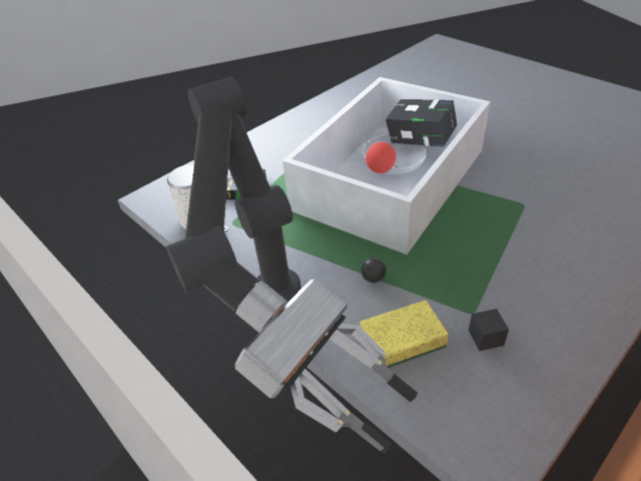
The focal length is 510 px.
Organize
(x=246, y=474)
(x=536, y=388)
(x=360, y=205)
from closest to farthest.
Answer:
(x=246, y=474) < (x=536, y=388) < (x=360, y=205)

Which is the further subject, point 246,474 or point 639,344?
point 639,344

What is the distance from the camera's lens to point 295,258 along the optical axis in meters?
0.936

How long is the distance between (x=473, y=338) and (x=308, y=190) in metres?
0.397

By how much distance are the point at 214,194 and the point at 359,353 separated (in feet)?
0.847

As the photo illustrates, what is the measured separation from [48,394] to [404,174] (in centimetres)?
135.2

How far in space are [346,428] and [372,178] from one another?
80.1 centimetres

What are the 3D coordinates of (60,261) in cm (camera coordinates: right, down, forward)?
(-106.3, 8.4, 212.6)

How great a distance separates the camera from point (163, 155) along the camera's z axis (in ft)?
8.735

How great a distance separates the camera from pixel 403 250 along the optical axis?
92.0 cm

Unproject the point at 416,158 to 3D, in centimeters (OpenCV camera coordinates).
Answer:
(20.9, -17.8, 111.7)

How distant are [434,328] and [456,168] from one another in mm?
384

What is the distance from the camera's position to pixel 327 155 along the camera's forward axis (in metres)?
1.069

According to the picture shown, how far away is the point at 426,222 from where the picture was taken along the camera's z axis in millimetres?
960

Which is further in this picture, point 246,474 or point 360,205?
point 360,205

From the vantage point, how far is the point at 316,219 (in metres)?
1.005

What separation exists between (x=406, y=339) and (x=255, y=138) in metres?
0.691

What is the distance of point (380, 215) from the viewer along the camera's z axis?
90.0 cm

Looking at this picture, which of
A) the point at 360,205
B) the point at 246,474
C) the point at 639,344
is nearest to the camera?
the point at 246,474

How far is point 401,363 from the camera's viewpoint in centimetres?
75.8

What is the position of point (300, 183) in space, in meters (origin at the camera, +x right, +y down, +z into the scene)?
(-0.036, -0.106, 0.966)

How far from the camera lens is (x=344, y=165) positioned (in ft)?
3.717
